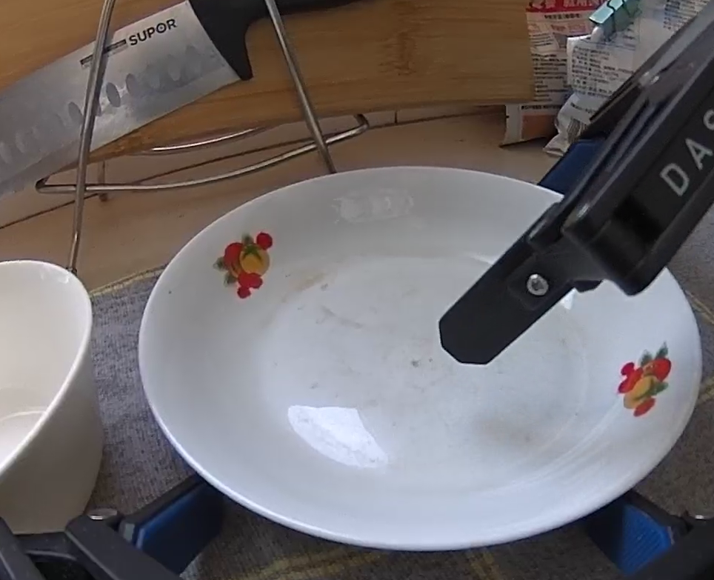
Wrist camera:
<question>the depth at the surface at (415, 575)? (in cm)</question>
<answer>~12.9 centimeters</answer>
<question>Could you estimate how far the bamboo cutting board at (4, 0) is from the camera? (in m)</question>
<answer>~0.204 meters</answer>
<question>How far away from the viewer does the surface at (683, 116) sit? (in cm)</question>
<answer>~8.9 centimeters</answer>
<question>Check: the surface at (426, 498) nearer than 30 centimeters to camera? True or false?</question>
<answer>true</answer>
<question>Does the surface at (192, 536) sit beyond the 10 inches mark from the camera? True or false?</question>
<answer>false</answer>
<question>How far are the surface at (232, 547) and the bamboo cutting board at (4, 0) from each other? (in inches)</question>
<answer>~10.5 inches</answer>
